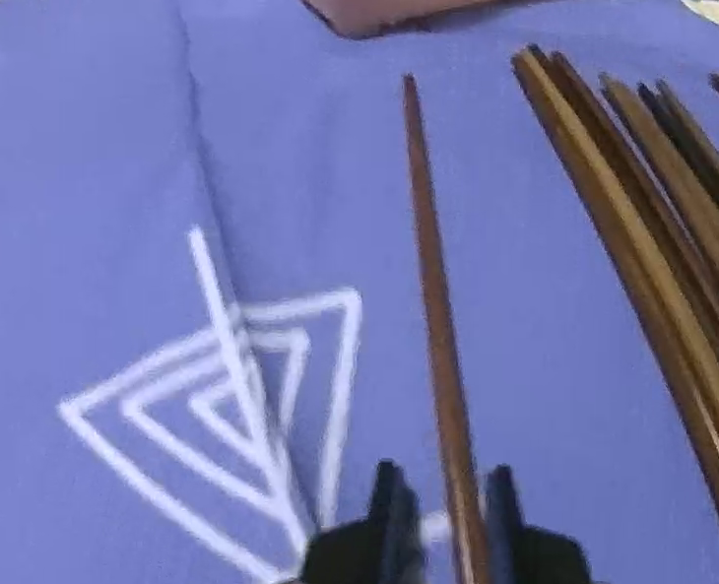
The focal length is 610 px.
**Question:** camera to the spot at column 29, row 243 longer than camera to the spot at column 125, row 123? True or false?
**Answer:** false

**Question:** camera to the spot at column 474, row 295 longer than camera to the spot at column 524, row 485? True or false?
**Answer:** true

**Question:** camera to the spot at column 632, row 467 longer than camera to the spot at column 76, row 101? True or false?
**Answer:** false

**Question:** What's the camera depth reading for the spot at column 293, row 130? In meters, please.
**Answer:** about 0.200m

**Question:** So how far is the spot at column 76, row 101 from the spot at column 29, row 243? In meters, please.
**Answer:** about 0.081m

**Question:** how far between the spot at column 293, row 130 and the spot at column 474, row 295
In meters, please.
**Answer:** about 0.088m

